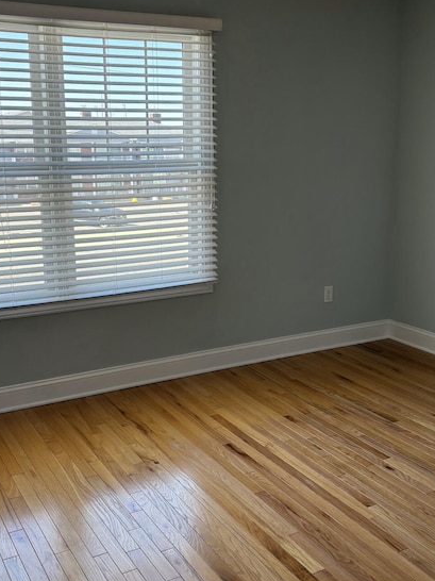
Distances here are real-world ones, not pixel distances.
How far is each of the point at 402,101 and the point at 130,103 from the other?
2092 millimetres

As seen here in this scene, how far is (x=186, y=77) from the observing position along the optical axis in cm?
375

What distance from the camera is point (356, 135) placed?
4485mm

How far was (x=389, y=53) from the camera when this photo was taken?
14.8 feet

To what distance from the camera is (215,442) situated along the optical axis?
10.6ft

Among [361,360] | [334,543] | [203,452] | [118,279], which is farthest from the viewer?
[361,360]

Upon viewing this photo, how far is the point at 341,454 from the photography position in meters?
3.11

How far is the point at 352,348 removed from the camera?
4.68 metres

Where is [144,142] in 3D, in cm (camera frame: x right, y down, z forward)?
(-42, -86, 369)

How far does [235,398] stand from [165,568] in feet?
5.01

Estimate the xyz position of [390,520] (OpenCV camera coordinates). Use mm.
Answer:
(681, 902, 2576)

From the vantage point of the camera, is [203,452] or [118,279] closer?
[203,452]

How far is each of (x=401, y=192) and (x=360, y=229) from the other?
43 centimetres

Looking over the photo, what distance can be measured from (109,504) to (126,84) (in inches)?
86.9

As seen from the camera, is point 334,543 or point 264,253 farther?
point 264,253

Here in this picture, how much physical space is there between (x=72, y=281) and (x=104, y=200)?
49 centimetres

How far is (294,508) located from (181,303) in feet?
5.44

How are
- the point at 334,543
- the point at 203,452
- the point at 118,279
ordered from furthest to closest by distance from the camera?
1. the point at 118,279
2. the point at 203,452
3. the point at 334,543

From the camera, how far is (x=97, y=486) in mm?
2833

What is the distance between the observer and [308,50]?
13.7ft

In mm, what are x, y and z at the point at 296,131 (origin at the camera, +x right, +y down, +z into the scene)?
(519, -1049, 4216)

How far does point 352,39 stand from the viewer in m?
4.32
